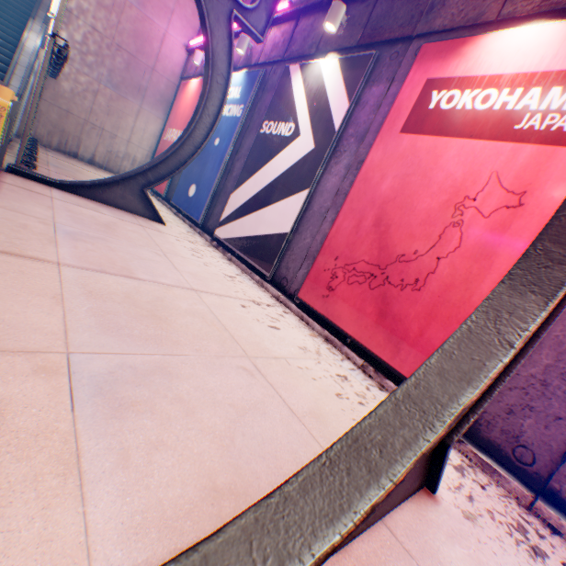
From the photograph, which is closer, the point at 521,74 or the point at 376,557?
the point at 376,557

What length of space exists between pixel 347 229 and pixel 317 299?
4.06 ft

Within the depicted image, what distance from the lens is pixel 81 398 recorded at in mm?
1638

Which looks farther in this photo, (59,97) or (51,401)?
(59,97)

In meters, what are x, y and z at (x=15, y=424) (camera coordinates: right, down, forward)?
(-1.24, 0.65, 1.35)

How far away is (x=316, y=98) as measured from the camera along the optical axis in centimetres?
584

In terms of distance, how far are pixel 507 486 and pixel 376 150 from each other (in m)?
4.44

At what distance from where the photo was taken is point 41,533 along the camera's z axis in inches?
41.4

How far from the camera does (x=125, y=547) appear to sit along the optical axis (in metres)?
1.13

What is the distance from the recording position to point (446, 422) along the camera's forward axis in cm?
141

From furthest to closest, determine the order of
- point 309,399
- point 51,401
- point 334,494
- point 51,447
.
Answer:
1. point 309,399
2. point 51,401
3. point 51,447
4. point 334,494

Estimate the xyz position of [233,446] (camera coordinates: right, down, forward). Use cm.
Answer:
(-30, 101, 182)

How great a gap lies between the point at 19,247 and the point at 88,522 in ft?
9.41

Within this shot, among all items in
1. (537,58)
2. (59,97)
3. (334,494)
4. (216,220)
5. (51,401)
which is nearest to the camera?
(334,494)

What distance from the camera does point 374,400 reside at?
3367 millimetres

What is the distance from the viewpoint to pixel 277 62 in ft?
24.3

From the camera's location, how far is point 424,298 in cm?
367

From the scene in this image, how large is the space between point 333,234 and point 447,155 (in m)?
1.88

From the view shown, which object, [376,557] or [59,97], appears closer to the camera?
[376,557]

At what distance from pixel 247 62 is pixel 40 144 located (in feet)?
27.6

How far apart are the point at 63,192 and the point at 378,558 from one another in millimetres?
7160

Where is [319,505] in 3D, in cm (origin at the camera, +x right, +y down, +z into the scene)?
(15, 90, 120)

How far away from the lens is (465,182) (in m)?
3.60
